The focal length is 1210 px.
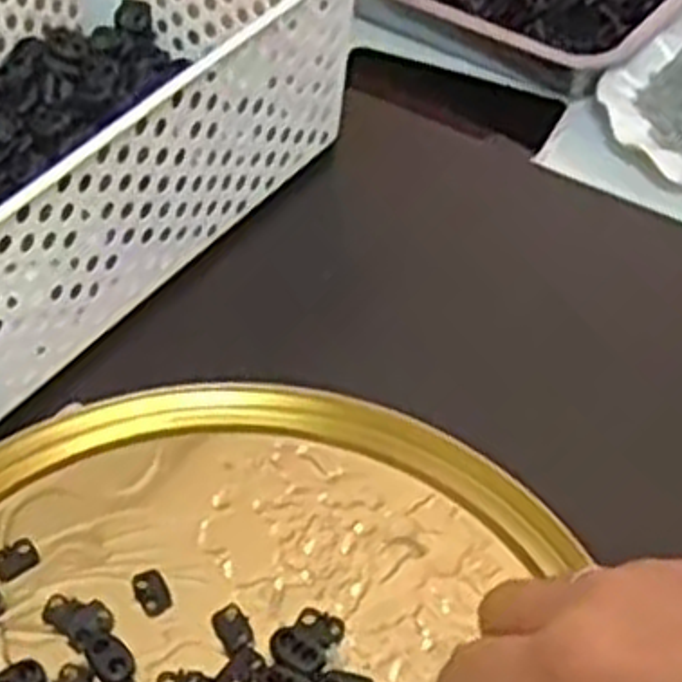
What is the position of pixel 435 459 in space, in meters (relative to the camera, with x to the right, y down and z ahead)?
(0.038, 0.048, 0.490)

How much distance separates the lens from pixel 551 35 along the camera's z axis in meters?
0.903

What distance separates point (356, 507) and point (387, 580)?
0.036 m

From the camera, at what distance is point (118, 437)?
1.634ft

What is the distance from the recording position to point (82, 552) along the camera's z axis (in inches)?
18.12

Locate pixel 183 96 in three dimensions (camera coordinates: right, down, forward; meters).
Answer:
(-0.067, -0.102, 0.520)

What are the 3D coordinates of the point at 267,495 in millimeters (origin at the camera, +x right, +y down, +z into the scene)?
(-29, 62, 480)

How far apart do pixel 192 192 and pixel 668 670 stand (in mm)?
321

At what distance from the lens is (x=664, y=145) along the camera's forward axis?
0.813 metres

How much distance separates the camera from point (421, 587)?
452mm

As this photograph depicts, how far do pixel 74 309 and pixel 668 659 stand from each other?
0.298 metres

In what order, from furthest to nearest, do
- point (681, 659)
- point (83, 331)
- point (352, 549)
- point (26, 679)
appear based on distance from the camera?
1. point (83, 331)
2. point (352, 549)
3. point (26, 679)
4. point (681, 659)

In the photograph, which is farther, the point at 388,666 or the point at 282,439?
the point at 282,439

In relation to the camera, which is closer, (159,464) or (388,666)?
(388,666)

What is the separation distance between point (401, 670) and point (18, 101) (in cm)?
37.9

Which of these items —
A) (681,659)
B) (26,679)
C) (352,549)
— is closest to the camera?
(681,659)

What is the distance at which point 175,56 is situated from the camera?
710 millimetres

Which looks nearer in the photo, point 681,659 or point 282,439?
point 681,659

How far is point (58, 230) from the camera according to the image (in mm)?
484

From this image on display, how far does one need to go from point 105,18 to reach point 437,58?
262mm

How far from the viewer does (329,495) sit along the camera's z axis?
481mm

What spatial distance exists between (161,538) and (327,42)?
0.263 m

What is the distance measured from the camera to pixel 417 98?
0.876 metres
